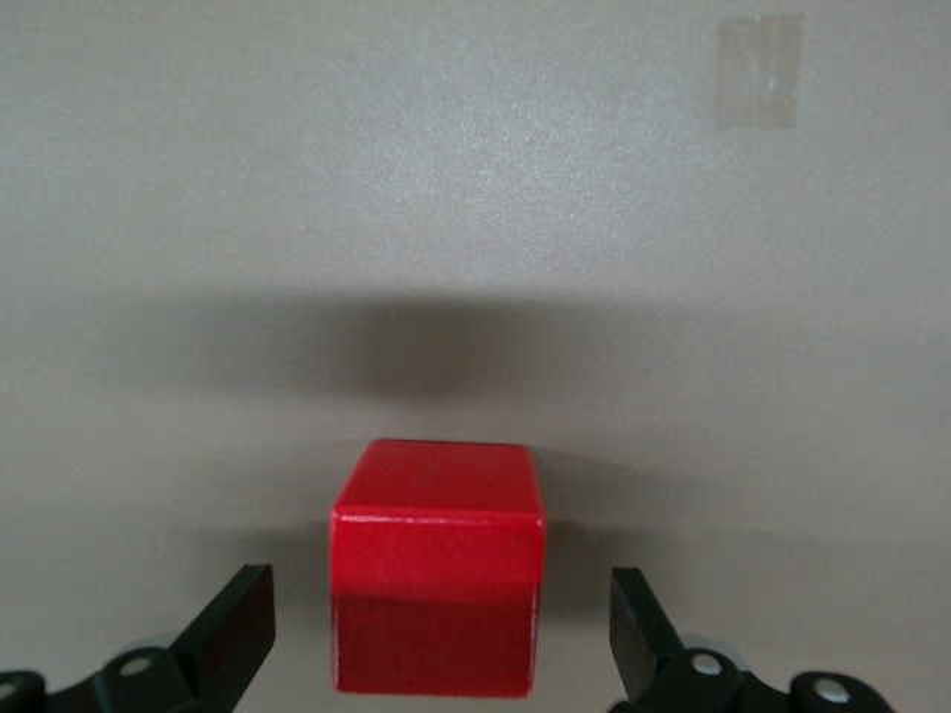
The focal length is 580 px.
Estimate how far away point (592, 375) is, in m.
0.173
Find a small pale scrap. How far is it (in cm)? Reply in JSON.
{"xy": [761, 51], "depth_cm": 15.5}
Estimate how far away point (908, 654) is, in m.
0.192
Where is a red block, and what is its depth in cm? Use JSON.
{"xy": [437, 523], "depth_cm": 13.1}
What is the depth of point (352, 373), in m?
0.173
